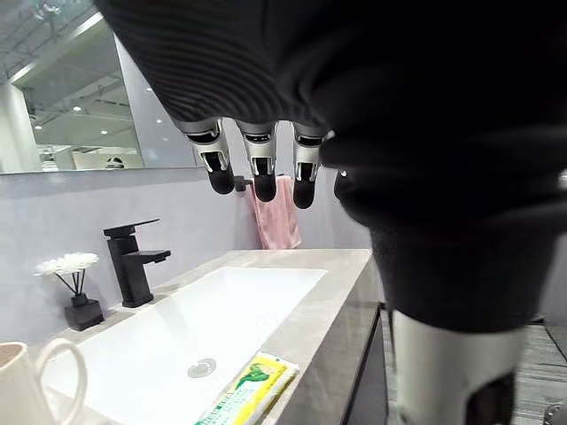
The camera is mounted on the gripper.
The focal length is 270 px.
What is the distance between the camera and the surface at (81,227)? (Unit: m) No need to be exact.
Close to 0.54m.
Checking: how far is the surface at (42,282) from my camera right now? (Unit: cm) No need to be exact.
I'd say 48cm.
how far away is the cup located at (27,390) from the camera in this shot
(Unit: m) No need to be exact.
Its depth is about 0.19m.
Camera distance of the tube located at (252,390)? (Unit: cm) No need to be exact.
Roughly 27cm from the viewpoint.
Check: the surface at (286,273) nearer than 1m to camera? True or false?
True.
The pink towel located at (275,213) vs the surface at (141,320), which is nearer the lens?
Looks like the surface at (141,320).
